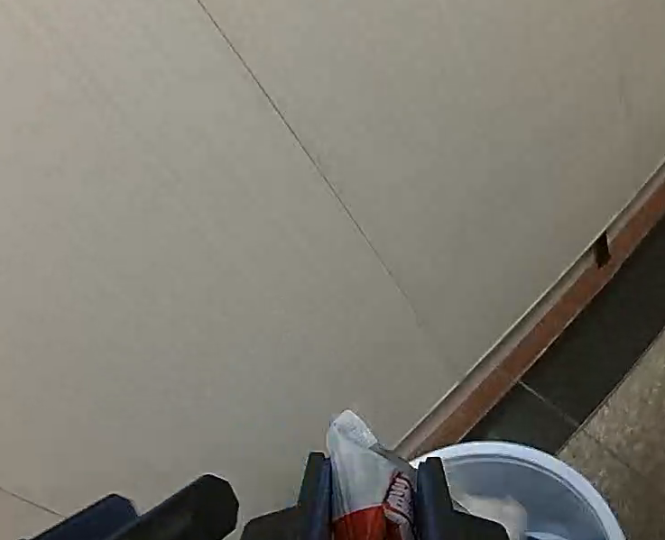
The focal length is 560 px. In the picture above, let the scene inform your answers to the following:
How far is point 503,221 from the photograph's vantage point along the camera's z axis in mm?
583

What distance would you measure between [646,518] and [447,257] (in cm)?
39.3

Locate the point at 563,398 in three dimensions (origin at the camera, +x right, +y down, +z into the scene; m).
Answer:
(0.306, 0.167, 0.678)

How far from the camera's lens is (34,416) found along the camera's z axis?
0.385 m

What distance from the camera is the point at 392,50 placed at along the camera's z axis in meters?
0.413

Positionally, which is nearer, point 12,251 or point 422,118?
point 12,251

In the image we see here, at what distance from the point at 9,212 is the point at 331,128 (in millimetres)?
241

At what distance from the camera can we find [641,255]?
0.741 metres

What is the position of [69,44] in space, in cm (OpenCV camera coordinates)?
(-15.9, -14.0, 29.2)

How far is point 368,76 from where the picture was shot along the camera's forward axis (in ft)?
1.358

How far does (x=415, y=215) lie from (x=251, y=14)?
24.3 centimetres

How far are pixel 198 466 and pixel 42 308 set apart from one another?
0.764 ft

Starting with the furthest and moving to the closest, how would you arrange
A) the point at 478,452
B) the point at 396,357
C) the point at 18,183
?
the point at 396,357 > the point at 478,452 > the point at 18,183

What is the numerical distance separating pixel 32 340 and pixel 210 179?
174 millimetres

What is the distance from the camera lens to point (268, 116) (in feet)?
1.273

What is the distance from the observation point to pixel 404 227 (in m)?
0.509

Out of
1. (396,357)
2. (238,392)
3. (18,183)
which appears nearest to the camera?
(18,183)

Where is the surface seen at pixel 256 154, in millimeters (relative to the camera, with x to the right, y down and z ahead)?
(-55, -84, 397)

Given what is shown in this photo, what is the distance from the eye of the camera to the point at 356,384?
575 mm

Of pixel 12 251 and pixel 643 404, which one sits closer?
pixel 12 251

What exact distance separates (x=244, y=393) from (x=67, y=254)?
21.6 cm

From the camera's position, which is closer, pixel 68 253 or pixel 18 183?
pixel 18 183

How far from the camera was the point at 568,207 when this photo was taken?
2.097ft
